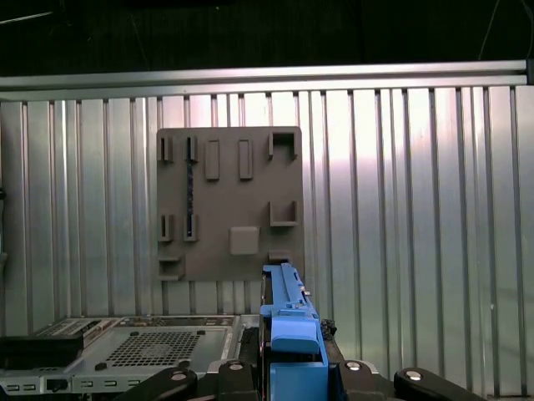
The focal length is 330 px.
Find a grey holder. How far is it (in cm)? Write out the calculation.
Pixel: (230, 194)
Edges: (229, 127), (231, 279)
Size in pixels = sqrt((231 - 229)**2 + (279 - 127)**2) = 152 px
Physical size ~ 21.4 cm
Depth = focal length * physical size / size in pixels = 330 * 21.4 / 152 = 46.5 cm
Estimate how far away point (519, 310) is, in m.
0.47
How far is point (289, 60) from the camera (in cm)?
126.1
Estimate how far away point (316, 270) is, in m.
0.47
